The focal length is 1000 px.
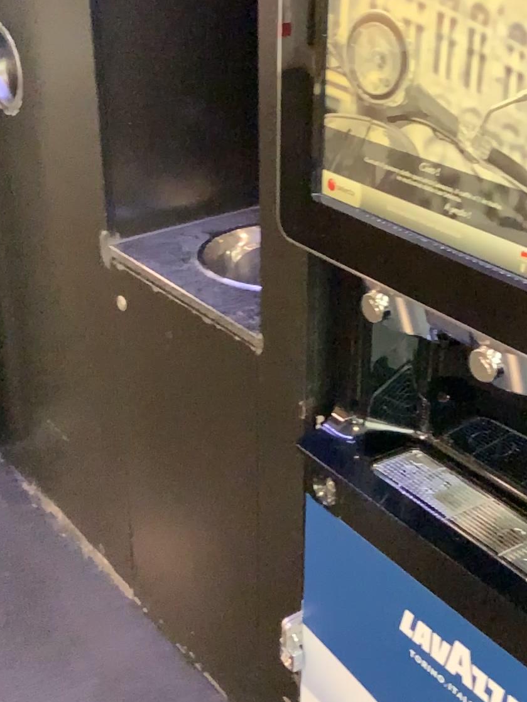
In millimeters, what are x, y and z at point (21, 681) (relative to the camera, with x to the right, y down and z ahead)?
(-484, 659, 2053)

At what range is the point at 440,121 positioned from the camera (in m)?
1.01

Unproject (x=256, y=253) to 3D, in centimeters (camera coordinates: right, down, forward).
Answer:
(-1, -16, 162)

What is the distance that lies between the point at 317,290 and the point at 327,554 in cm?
39

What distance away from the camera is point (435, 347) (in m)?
1.19

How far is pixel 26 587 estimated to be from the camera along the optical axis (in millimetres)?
2291

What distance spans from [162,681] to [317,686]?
53cm

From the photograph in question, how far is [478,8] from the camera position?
0.92 meters

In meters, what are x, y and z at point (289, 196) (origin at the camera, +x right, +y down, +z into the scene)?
(0.03, -0.20, 1.28)

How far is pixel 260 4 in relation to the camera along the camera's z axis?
1386mm

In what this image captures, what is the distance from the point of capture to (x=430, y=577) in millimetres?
1288

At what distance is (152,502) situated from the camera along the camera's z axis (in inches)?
80.9

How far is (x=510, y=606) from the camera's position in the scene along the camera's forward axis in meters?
1.14

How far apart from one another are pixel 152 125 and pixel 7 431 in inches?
46.4

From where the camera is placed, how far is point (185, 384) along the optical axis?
1.80 meters
